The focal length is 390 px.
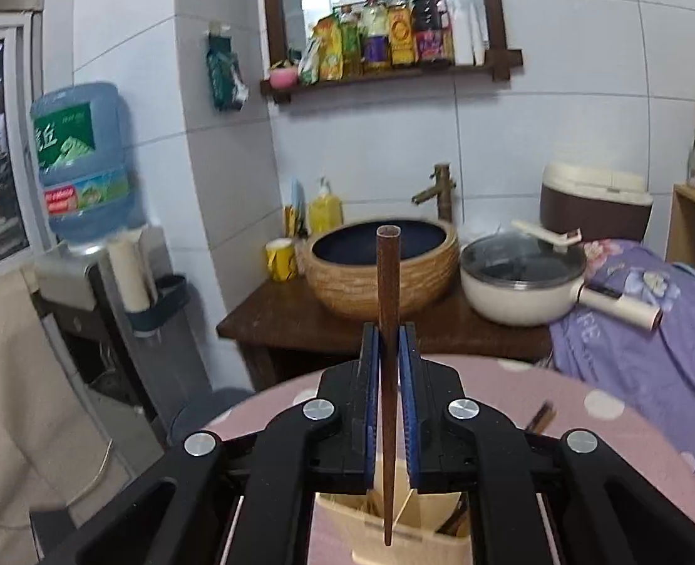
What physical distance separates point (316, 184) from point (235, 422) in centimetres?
80.9

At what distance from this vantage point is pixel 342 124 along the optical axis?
109.3 cm

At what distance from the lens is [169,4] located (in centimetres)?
67.9

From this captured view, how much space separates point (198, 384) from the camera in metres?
1.126

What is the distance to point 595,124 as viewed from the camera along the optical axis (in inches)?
33.66

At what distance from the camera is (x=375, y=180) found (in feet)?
3.736

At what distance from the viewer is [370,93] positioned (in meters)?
1.025

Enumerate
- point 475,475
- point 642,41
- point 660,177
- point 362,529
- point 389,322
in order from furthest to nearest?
point 660,177 > point 642,41 > point 362,529 > point 389,322 > point 475,475

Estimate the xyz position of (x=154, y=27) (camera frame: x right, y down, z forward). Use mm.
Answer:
(-507, -608, 717)

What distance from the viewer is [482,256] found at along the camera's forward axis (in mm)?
800

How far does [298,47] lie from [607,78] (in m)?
0.944

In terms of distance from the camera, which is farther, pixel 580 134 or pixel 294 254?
pixel 294 254

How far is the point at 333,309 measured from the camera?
2.936 feet

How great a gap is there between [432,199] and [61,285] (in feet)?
3.498

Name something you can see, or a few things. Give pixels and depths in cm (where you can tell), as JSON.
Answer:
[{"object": "brown chopstick", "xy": [387, 331], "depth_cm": 12.0}, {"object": "holder", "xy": [417, 543], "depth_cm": 27.4}, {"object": "water dispenser", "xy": [79, 180]}]

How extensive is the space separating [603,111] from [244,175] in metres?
1.059

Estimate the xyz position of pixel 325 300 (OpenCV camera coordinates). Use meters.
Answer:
(-0.051, 0.041, 0.888)

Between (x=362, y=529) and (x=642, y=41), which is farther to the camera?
(x=642, y=41)
